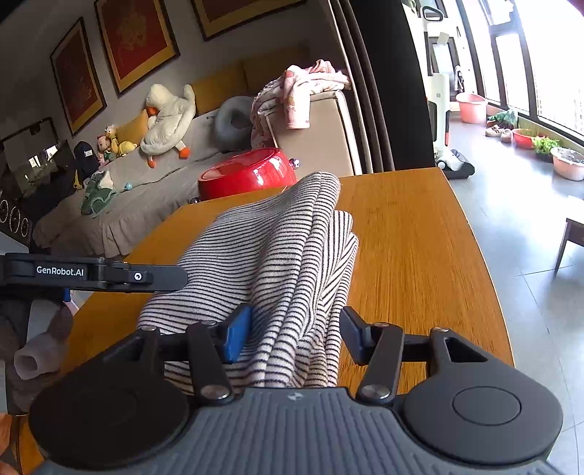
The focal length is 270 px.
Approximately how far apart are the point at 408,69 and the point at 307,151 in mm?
751

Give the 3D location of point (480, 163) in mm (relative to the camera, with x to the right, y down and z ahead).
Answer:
(1358, -615, 1584)

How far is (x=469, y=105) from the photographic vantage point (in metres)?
2.453

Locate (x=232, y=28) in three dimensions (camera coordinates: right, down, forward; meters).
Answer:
(-0.396, -1.391, 1.275)

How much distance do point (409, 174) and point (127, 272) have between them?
1.300 ft

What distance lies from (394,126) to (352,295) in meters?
1.184

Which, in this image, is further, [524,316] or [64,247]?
[64,247]

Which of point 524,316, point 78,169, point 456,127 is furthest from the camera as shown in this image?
point 456,127

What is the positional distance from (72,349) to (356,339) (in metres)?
0.371

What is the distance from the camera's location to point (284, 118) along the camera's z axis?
0.790m

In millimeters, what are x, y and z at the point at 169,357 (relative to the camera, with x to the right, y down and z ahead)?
(-43, 38, 81)

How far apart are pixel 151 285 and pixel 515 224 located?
4.668 feet

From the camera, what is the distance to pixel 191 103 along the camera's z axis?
150.7cm

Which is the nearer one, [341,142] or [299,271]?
[299,271]

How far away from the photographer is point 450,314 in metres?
0.173

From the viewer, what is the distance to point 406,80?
1032 mm

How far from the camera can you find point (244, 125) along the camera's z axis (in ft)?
4.478

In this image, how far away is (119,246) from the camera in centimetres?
130.7

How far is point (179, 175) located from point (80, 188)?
164.0cm

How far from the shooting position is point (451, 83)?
280.6 cm

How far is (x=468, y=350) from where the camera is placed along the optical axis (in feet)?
0.225

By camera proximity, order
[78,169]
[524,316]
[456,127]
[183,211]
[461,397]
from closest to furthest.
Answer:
1. [461,397]
2. [183,211]
3. [524,316]
4. [78,169]
5. [456,127]

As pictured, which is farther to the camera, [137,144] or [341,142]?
[137,144]
